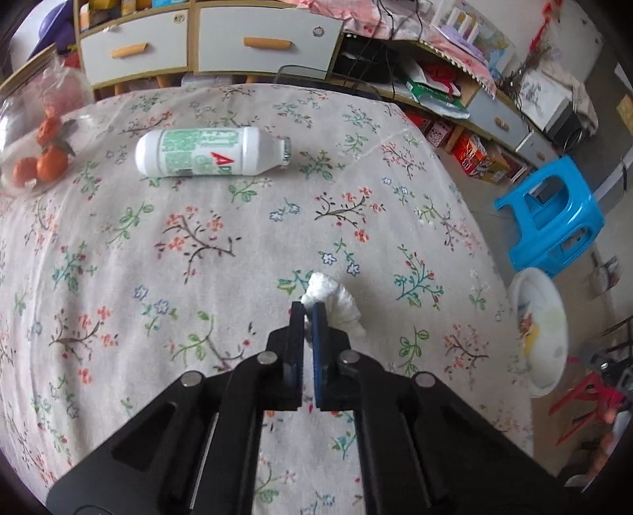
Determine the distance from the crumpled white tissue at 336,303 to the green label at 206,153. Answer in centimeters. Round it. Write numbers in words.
Thirteen centimetres.

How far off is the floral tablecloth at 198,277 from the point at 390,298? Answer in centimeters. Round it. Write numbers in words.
Thirteen centimetres.

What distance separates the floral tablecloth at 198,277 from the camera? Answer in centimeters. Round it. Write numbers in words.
Fourteen centimetres.

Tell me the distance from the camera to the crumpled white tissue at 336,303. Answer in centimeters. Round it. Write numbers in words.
Thirteen centimetres.

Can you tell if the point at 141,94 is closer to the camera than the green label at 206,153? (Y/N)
N.

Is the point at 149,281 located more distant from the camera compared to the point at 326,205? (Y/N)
N.

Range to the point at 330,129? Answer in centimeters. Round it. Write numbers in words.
Twenty-three centimetres.

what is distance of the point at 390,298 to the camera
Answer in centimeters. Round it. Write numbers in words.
Sixteen centimetres.

